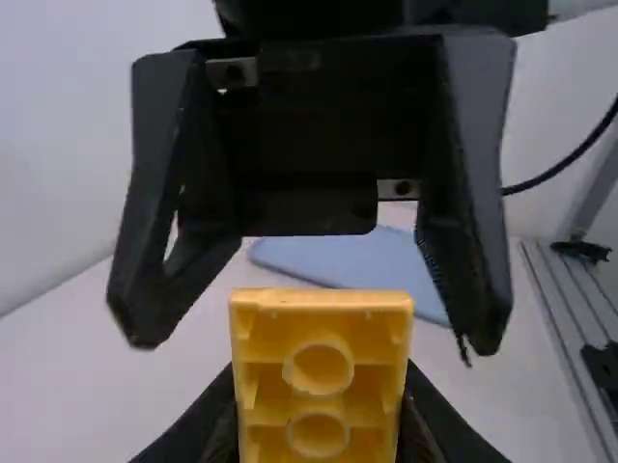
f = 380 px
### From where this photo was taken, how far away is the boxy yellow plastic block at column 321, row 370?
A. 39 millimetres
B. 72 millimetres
B

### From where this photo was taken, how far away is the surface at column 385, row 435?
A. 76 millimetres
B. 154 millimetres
A

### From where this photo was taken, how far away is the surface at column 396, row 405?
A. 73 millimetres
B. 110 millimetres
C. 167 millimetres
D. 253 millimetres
A

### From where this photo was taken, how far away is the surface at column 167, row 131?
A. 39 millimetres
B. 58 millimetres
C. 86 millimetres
C

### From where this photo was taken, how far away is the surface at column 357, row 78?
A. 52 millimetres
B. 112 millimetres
B

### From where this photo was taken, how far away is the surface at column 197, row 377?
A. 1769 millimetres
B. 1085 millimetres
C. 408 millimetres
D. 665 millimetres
C

